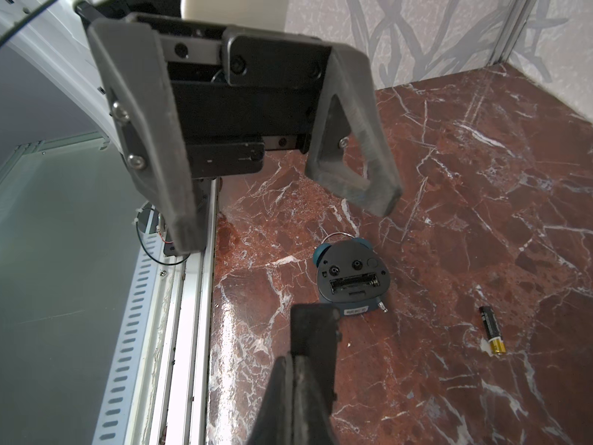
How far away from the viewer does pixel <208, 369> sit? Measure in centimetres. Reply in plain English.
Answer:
Maybe 31.7 centimetres.
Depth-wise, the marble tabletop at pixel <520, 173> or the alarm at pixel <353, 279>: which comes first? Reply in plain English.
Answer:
The alarm is closest.
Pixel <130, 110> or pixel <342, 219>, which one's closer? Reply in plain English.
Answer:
It looks like pixel <130, 110> is nearer.
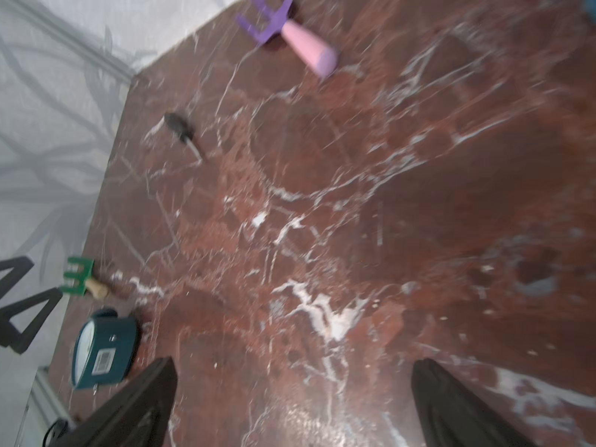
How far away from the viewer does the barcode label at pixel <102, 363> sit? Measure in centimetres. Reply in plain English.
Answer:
Maybe 32.9 centimetres.
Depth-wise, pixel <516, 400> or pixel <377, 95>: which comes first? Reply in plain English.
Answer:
Pixel <516, 400> is closest.
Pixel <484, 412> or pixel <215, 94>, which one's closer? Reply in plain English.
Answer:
It looks like pixel <484, 412> is nearer.
